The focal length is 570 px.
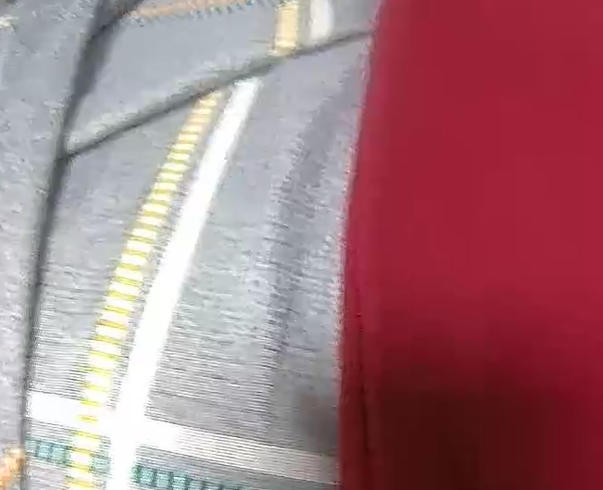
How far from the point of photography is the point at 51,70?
20.4 centimetres

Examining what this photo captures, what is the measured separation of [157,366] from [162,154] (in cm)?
7.3

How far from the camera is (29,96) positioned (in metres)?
0.198

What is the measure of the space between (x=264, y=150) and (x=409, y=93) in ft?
0.157

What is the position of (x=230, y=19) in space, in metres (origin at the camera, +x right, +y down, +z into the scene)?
(-0.033, -0.093, 0.224)

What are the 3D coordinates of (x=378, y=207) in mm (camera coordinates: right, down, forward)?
(19, -9, 142)

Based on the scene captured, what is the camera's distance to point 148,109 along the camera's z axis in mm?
197

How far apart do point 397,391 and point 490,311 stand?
0.090ft

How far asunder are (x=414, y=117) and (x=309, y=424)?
0.090 metres

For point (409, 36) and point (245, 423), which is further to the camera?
point (409, 36)

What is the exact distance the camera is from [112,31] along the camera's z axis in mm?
231

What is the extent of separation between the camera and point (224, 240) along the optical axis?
0.164 metres

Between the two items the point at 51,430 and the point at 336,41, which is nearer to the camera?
the point at 51,430

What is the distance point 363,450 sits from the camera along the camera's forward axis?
11.4 centimetres

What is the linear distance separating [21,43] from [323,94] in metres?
0.135

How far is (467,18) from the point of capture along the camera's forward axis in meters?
0.191

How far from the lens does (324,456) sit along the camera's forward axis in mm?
132

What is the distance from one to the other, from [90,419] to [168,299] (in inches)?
1.56

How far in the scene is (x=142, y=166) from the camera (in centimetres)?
18.6

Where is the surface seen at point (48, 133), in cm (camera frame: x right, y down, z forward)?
(-9.2, -4.3, 18.9)
